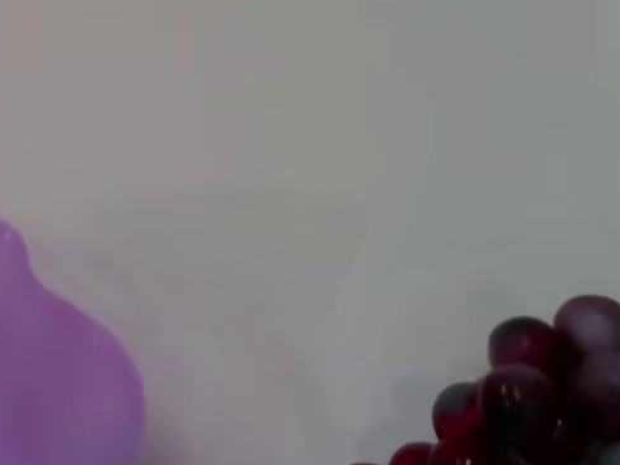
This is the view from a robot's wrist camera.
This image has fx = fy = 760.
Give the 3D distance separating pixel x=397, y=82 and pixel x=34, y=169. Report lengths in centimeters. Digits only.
16.4
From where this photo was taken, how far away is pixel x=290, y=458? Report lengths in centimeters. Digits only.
23.9
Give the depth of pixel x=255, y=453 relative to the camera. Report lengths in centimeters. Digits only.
24.0
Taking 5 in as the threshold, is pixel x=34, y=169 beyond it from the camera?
yes
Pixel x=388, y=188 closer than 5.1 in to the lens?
no
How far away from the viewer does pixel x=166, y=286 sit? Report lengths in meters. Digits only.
0.282
